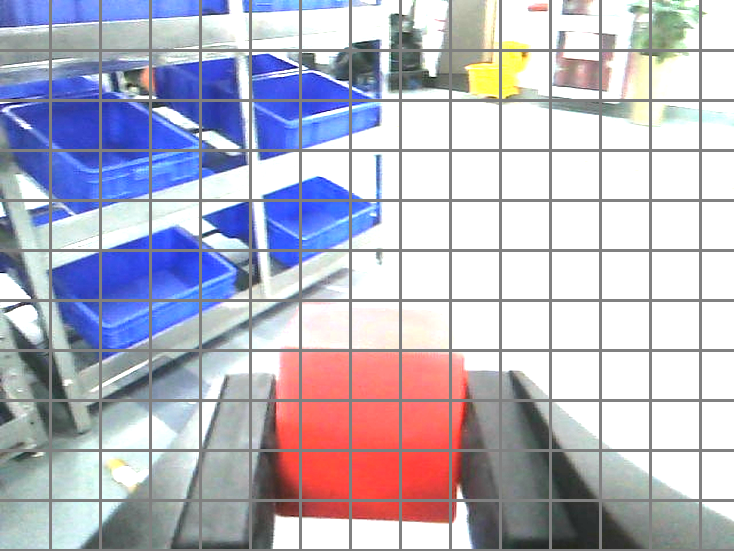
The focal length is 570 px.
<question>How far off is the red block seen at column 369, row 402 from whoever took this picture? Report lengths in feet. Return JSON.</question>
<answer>{"estimate_ft": 0.3}</answer>
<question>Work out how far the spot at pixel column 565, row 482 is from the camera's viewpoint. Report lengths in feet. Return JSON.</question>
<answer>{"estimate_ft": 0.3}</answer>
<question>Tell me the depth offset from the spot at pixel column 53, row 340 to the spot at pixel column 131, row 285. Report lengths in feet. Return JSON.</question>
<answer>{"estimate_ft": 1.6}</answer>
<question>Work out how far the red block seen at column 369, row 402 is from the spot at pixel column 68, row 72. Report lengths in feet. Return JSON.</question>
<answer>{"estimate_ft": 4.5}</answer>
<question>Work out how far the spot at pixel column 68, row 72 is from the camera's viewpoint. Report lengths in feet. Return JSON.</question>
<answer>{"estimate_ft": 4.1}</answer>
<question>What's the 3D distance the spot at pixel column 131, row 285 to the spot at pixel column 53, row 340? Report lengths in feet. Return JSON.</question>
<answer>{"estimate_ft": 1.6}</answer>
